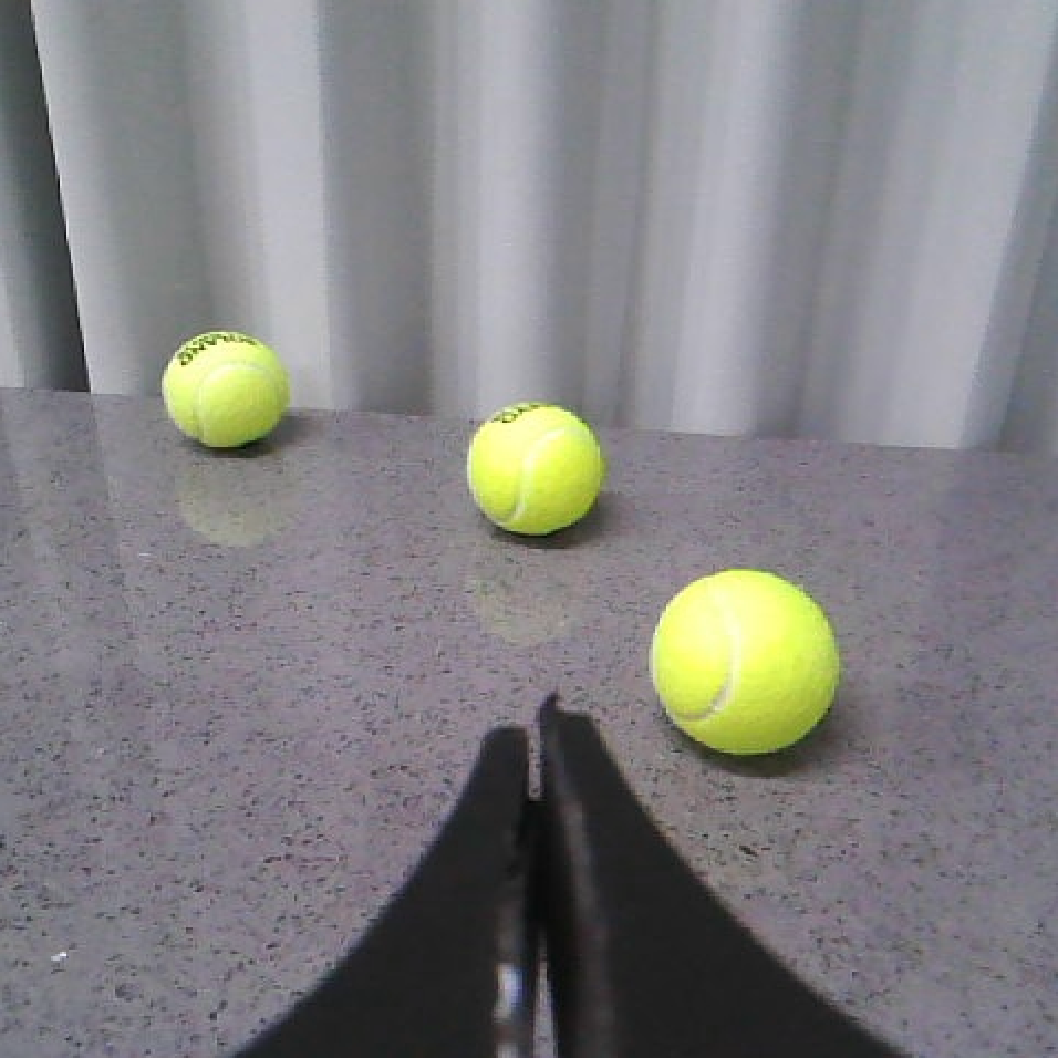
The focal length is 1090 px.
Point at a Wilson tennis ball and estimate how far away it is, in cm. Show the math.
Position in the image: (226, 384)
Endpoints: (162, 389), (288, 389)
Apparent size = 288 - 162 = 126 px
Physical size ≈ 6.9 cm
Depth = focal length · physical size / apparent size = 1090 · 6.9 / 126 = 59.7 cm
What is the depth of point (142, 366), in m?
0.715
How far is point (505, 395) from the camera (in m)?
0.704
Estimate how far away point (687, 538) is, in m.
0.560
